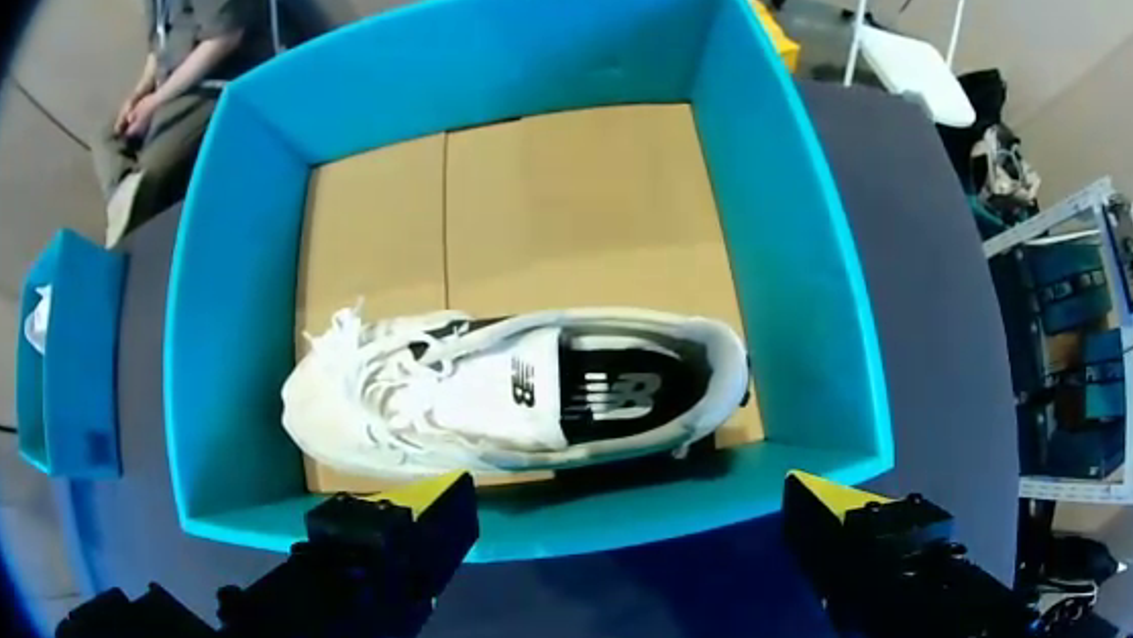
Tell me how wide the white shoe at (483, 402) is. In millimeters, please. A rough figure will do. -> 76 mm, roughly.
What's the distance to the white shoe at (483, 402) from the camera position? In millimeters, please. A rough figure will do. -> I'd estimate 182 mm.
